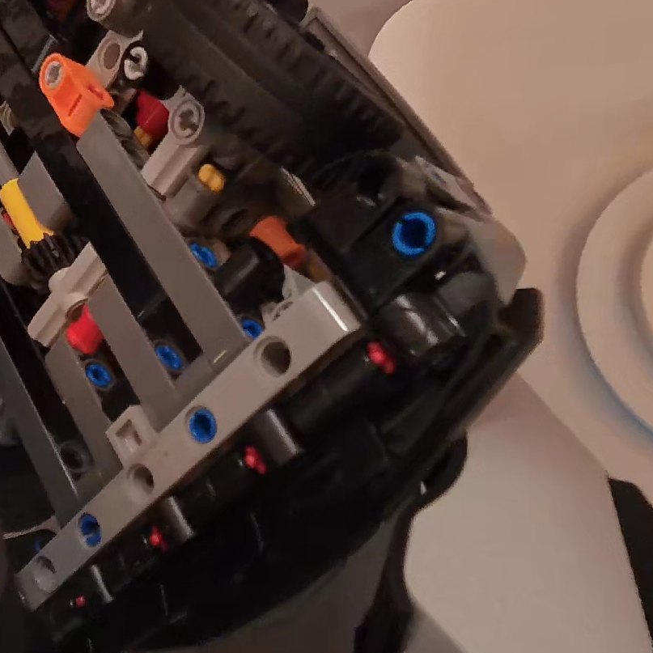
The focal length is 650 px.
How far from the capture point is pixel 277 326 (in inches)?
3.57

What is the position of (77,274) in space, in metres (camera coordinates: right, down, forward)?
(-0.046, -0.009, 0.112)

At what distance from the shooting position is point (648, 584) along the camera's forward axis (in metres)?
0.08

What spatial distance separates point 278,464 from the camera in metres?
0.09

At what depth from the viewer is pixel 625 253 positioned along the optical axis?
182mm

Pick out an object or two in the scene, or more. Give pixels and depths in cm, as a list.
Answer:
- chassis (63, 129): 11.3 cm

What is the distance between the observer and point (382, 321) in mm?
88

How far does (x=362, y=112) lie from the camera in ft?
0.32

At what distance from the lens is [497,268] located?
0.302 feet

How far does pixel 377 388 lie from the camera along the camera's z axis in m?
0.09

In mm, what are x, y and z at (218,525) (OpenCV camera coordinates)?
(-18, 32, 98)
